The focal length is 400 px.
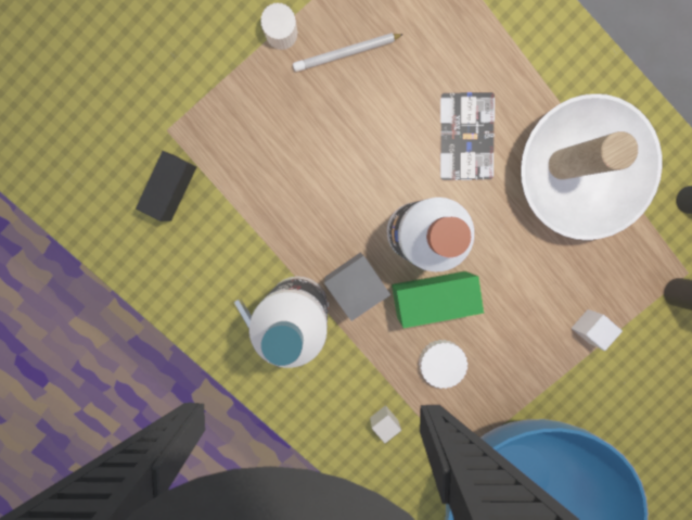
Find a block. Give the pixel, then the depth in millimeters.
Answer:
[356, 287], 371 millimeters

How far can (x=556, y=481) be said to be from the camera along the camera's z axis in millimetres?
439

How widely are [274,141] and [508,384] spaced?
0.35 m

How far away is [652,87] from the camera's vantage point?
0.41m

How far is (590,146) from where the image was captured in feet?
1.11

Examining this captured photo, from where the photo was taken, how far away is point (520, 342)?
0.43 meters

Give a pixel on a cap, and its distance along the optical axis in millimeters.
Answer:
(443, 364), 415 millimeters

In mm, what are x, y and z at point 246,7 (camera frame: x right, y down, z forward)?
(-96, -244, 385)

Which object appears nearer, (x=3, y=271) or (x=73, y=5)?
(x=73, y=5)

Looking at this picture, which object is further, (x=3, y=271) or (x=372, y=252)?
(x=3, y=271)

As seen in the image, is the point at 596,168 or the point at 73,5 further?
the point at 73,5

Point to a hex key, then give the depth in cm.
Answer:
(243, 312), 40.8 cm

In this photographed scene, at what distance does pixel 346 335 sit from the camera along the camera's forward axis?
0.42 metres

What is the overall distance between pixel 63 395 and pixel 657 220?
134.1cm

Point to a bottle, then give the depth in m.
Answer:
(432, 233), 0.288 m

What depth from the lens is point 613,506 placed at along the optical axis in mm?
406

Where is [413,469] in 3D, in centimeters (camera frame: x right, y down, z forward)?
(7.5, 23.0, 44.0)

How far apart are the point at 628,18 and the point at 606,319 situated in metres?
0.55

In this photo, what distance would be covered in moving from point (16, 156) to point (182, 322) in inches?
8.99

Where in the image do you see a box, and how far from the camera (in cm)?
(166,187), 37.4 cm

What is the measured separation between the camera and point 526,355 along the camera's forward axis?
16.92 inches

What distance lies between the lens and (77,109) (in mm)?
390
